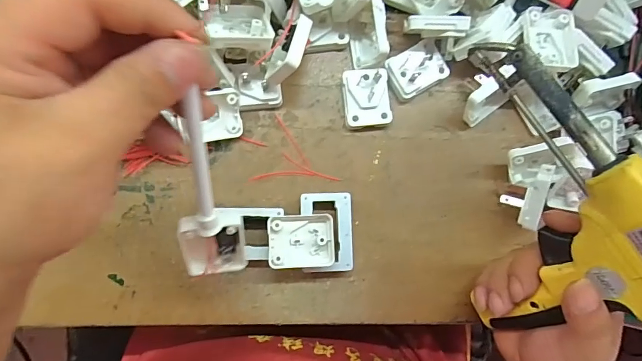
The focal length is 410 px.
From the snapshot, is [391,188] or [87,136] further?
[391,188]

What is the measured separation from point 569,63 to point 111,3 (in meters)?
0.317

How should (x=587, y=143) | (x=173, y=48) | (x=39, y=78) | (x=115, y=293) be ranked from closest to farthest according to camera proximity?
(x=39, y=78) < (x=173, y=48) < (x=587, y=143) < (x=115, y=293)

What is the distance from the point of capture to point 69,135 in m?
0.133

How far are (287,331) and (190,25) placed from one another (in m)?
0.286

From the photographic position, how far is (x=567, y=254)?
252 millimetres

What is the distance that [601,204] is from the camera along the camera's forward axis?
22.8 cm

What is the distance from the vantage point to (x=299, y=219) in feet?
1.012

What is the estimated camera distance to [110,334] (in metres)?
0.452

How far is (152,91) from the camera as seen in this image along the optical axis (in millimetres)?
151

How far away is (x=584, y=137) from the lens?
231mm

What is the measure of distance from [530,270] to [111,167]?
25.9 cm

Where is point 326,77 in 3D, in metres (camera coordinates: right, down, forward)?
(0.005, -0.087, 0.342)

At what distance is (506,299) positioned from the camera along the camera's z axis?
28.0cm

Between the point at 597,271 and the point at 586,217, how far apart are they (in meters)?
0.034

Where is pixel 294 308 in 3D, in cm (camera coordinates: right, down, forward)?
(-2.1, 10.2, 32.1)

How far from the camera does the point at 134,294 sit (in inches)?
12.38

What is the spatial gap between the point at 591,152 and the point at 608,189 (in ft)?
0.074

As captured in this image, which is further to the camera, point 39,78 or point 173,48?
point 173,48

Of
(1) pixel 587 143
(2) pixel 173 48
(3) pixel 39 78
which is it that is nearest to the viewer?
(3) pixel 39 78

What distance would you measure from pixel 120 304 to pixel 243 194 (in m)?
0.125

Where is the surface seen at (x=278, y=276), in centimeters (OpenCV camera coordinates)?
(-3.4, 7.7, 32.5)
